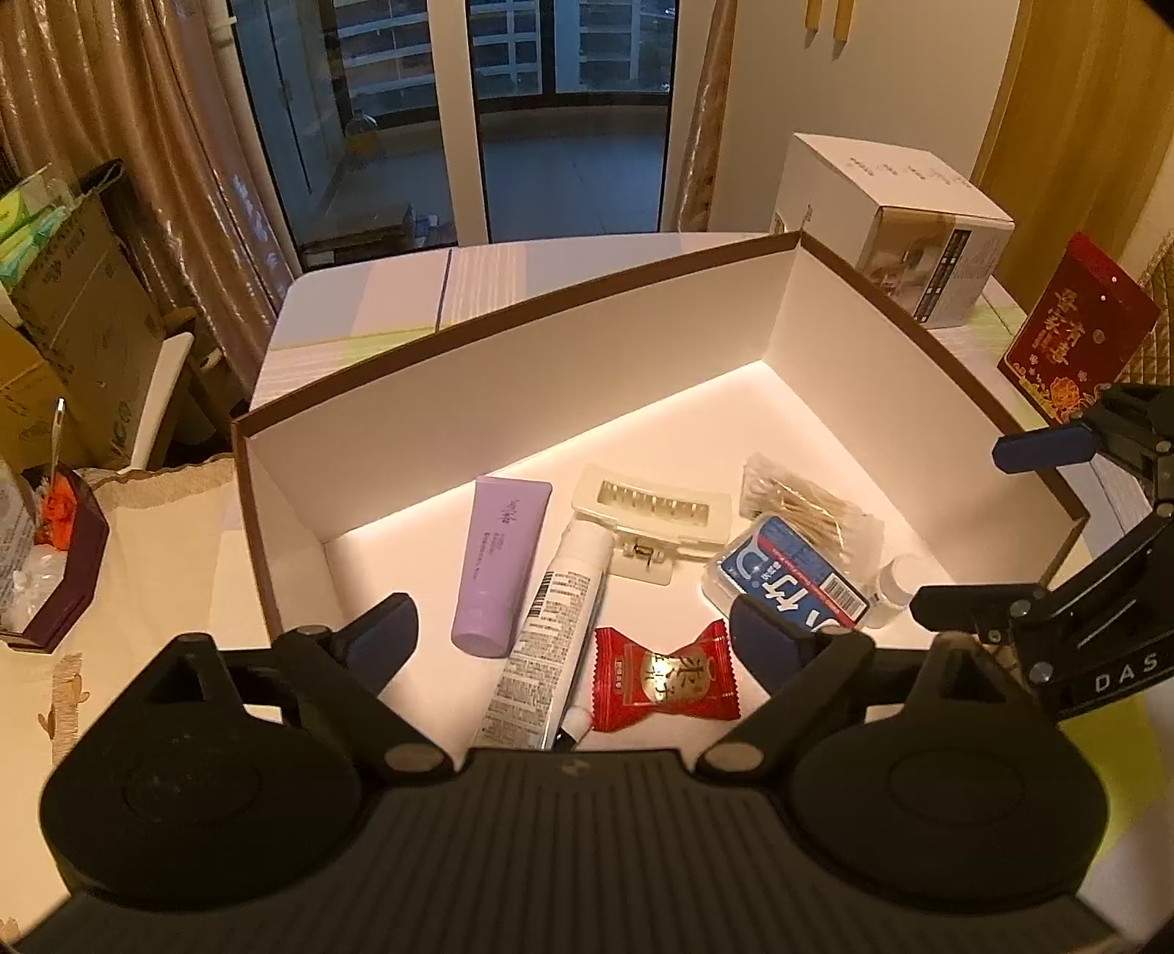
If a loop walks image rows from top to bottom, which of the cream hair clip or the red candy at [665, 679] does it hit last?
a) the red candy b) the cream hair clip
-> a)
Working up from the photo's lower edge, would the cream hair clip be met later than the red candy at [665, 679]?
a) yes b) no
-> a)
